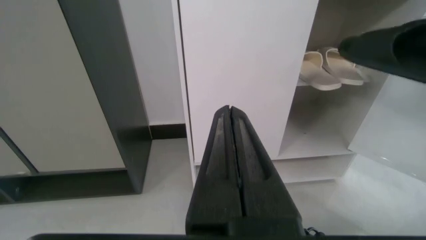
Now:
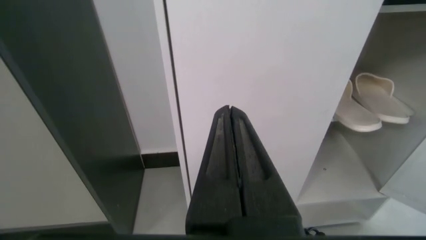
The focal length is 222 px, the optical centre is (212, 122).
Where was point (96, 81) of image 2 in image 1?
[118, 54]
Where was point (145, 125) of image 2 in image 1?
[153, 99]
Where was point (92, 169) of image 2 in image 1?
[115, 120]
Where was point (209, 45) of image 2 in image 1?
[205, 14]
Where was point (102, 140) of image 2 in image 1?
[121, 101]
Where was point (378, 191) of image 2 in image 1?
[346, 148]
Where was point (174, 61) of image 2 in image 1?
[181, 25]
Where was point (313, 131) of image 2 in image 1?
[285, 86]
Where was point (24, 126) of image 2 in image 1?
[73, 76]
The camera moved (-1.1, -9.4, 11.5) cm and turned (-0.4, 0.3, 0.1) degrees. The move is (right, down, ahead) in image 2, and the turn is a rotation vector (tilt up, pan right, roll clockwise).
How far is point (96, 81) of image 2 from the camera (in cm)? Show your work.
In image 1: (118, 54)
Lens distortion: small
Corrected for the turn = (118, 54) rotated by (0.4, -0.3, -0.1) degrees = (116, 52)
Shift in y = 52 - 81 = -29 px
Pixels from centre = 52 - 122 = -70 px
Depth = (focal length * move down - pixels from centre * move ahead) / shift = (222 * (-9.4) - (-70) * 11.5) / (-29) = (-2086.8 - (-805)) / (-29) = -1281.8 / (-29) = 44.2 cm
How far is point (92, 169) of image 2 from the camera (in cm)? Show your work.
In image 1: (115, 120)
Lens distortion: small
Corrected for the turn = (115, 120) rotated by (0.4, -0.3, -0.1) degrees = (114, 119)
Shift in y = 119 - 169 = -50 px
Pixels from centre = 119 - 122 = -3 px
Depth = (focal length * move down - pixels from centre * move ahead) / shift = (222 * (-9.4) - (-3) * 11.5) / (-50) = (-2086.8 - (-34.5)) / (-50) = -2052.3 / (-50) = 41.0 cm
